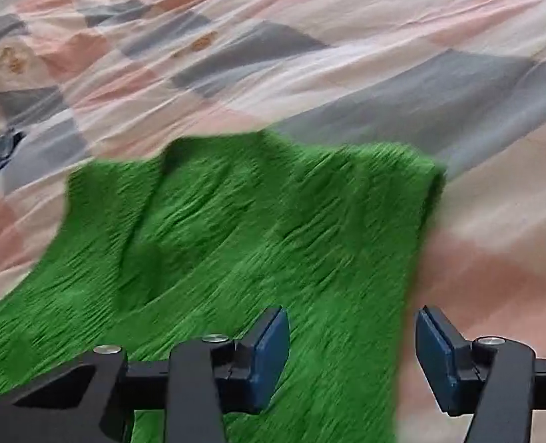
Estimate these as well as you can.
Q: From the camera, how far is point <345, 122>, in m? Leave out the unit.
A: 0.320
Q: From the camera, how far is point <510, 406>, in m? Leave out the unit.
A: 0.068
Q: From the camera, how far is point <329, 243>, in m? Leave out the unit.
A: 0.244
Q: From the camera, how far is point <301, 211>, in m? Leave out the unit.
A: 0.267
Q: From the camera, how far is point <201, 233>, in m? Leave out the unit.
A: 0.289
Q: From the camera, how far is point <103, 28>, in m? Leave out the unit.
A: 0.844
